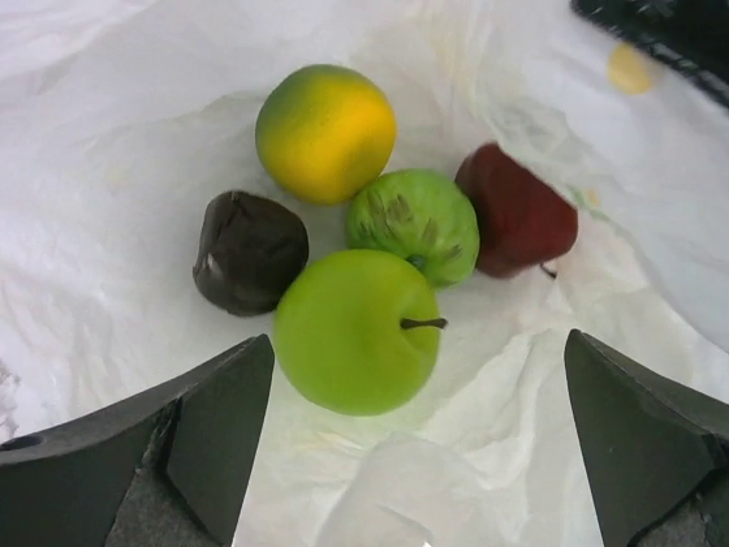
> In the camera's view, would moving the gripper a little to the left bring it sideways nearer to the round yellow fruit at (x=327, y=120)?
yes
> To drag the dark fruit at (x=254, y=240) toward the middle of the image, which side of it do you hold, right or left?
right
> To swap the places of the green fruit at (x=410, y=214) and the dark fruit at (x=254, y=240), which way in the image must the green fruit at (x=410, y=214) move, left or right?
left
